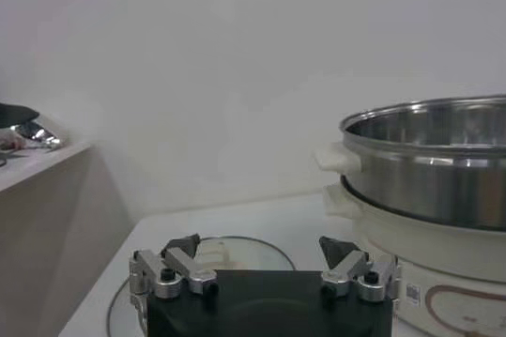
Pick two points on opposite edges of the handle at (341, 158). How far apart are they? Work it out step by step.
Real span ~ 5.2 cm
Opposite edges: (314, 158), (360, 158)
Span in pixels = 360 - 314 = 46 px
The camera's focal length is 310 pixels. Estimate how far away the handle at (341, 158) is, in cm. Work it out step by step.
Depth = focal length * real span / span in pixels = 310 * 5.2 / 46 = 35.0 cm
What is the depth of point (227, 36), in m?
0.65
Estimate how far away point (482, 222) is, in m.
0.25
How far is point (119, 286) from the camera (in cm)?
51.3
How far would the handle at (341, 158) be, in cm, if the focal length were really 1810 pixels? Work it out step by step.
Depth = focal length * real span / span in pixels = 1810 * 5.2 / 46 = 204.6 cm
